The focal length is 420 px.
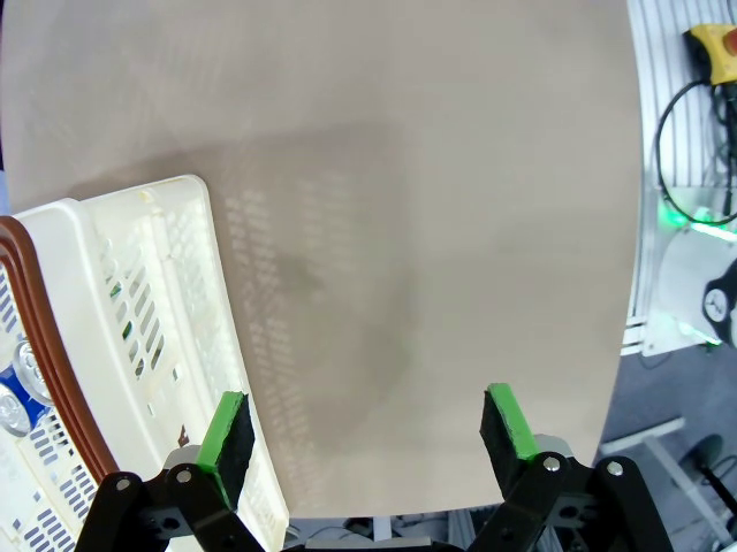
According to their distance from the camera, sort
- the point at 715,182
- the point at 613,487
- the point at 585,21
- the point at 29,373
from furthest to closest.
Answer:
the point at 715,182 > the point at 585,21 > the point at 29,373 > the point at 613,487

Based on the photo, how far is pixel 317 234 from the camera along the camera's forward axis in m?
0.319

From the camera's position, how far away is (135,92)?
27.9 cm

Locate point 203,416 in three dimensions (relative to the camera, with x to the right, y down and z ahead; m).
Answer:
(-0.111, 0.091, 0.260)

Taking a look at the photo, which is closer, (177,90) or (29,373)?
(29,373)

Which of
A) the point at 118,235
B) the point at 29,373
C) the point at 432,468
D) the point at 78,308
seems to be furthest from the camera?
the point at 432,468

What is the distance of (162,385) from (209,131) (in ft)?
0.628

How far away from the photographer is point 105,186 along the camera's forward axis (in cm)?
30.2

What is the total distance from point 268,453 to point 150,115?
33.1cm

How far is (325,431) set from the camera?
37.9cm

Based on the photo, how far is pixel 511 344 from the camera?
0.351 meters

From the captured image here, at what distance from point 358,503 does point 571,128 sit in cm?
42.1

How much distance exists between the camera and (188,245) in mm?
269

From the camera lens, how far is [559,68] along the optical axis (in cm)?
27.6

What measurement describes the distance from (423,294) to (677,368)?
1.760m

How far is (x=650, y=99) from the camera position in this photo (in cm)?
39.9

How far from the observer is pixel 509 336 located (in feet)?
1.144

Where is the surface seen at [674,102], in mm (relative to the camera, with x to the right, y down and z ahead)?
(398, -234, 398)

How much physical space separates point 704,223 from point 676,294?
10.2 centimetres

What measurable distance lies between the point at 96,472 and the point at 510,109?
0.347m

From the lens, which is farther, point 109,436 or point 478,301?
point 478,301

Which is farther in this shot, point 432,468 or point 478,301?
point 432,468

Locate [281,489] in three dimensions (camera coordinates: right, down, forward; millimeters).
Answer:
(-91, 221, 406)
